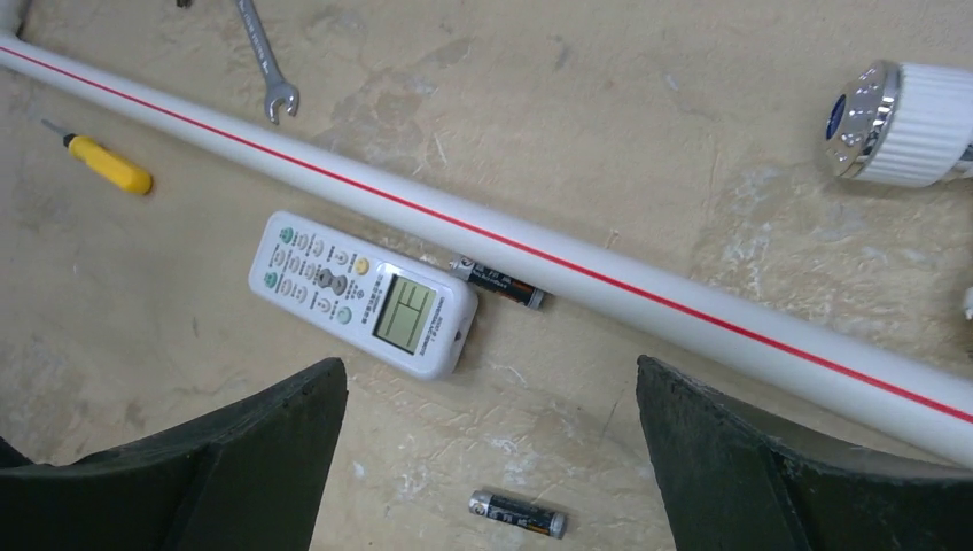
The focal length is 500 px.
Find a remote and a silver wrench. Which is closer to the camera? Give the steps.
Remote: at (363, 292), depth ≈ 23.8 cm
Silver wrench: at (281, 91), depth ≈ 30.4 cm
Depths: 23.8 < 30.4
Closer: remote
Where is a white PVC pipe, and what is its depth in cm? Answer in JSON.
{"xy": [873, 385], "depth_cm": 15.1}
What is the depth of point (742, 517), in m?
0.083
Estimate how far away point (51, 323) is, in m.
0.376
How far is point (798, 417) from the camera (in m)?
0.181
